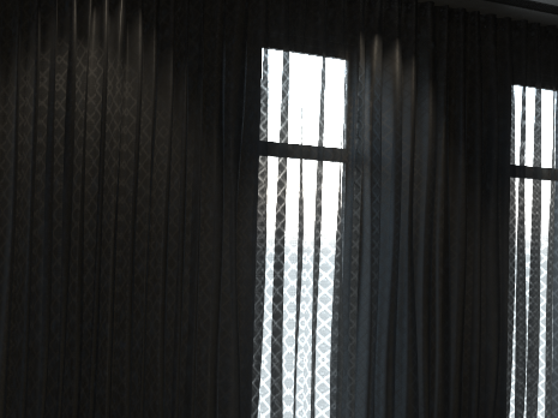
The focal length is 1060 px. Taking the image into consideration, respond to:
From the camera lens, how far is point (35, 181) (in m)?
6.34

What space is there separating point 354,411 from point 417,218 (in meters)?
1.45

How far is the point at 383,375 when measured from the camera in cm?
737

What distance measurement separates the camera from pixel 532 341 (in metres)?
8.06

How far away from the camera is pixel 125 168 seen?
6.58 meters

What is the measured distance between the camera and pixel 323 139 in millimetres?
7174

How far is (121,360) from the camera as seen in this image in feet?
21.2

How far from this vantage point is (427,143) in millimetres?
7599

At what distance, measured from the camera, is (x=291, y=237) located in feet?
23.2

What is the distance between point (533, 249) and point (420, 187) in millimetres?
1158

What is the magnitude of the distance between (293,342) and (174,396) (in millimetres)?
896

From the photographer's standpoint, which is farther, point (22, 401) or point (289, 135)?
point (289, 135)

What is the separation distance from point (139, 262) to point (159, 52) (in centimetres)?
132

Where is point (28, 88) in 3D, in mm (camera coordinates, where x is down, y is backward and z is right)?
(-704, -6299, -1460)

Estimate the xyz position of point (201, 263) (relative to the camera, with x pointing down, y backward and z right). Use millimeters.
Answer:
(347, -6821, -494)

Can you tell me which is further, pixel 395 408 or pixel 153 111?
pixel 395 408

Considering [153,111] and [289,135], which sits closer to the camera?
[153,111]

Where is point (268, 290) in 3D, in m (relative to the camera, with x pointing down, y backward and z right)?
(0.53, -6.98, -0.07)

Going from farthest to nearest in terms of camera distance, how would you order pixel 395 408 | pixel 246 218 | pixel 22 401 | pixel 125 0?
pixel 395 408
pixel 246 218
pixel 125 0
pixel 22 401

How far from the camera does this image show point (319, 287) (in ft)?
23.8

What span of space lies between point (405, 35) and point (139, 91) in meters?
2.12

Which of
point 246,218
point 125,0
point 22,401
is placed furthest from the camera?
point 246,218

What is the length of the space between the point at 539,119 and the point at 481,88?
23.9 inches
